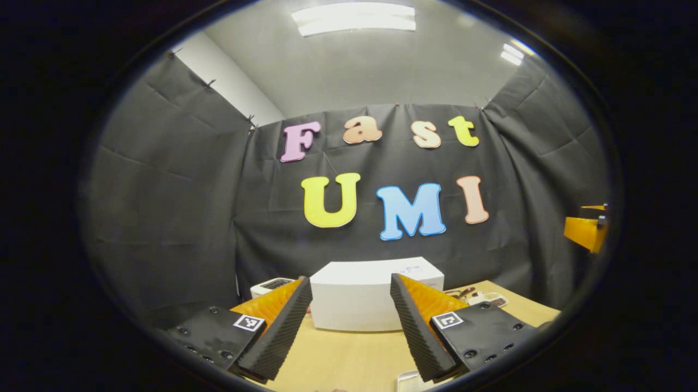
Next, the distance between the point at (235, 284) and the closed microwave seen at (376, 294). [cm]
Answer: 93 cm.
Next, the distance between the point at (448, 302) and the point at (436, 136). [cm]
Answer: 122 cm.
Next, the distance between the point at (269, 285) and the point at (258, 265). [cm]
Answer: 35 cm.
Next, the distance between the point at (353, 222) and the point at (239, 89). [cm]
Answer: 238 cm.
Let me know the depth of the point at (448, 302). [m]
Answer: 0.08 m.
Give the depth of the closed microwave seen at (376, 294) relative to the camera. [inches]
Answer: 18 in.
